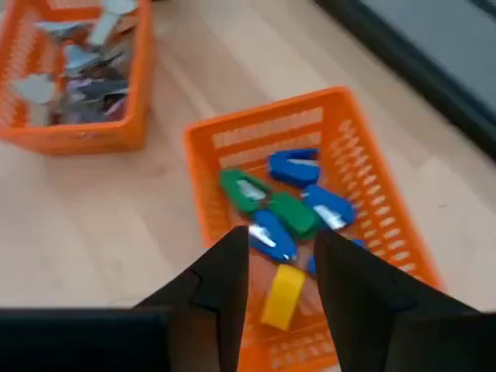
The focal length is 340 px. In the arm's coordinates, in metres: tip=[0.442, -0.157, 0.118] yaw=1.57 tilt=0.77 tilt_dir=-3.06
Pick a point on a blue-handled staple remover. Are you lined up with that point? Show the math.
Blue-handled staple remover: at (292, 163)
Going straight down, the gripper lands at: (284, 284)
Error right in the image ≈ 0.009 m
Error up in the image ≈ 0.083 m
Image right, in the arm's axes = (cos(yaw), sin(yaw)) = (cos(1.57), sin(1.57)) = (0.001, 1.000)
Image up, in the arm's axes = (-sin(yaw), cos(yaw)) = (-1.000, 0.001)
Move = error right × image right + error up × image up = 0.009 × (0.001, 1.000) + 0.083 × (-1.000, 0.001) = (-0.083, 0.009) m
Goal = tip + move = (0.442, -0.157) + (-0.083, 0.009) = (0.359, -0.148) m
Length of the move = √((-0.083)² + 0.009²) = 0.083 m
Lined up (within 0.02 m)? 0.083 ≥ 0.02, so no
